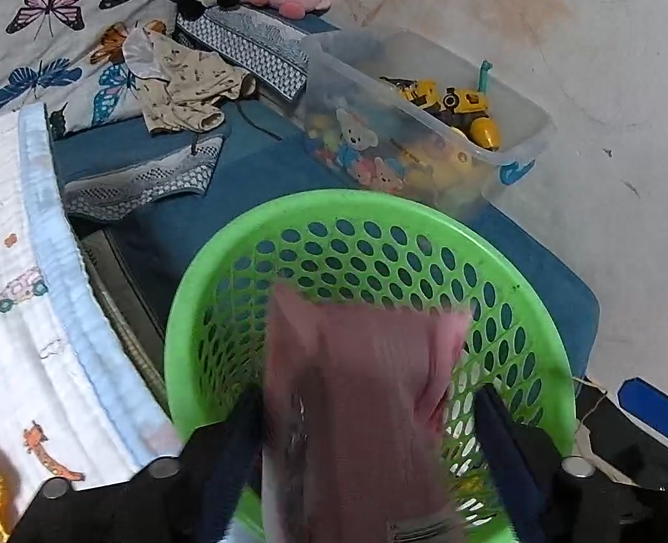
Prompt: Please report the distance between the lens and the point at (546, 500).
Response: 6.3 cm.

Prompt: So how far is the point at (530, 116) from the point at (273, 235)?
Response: 64.9 cm.

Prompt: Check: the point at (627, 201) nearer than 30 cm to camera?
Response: No.

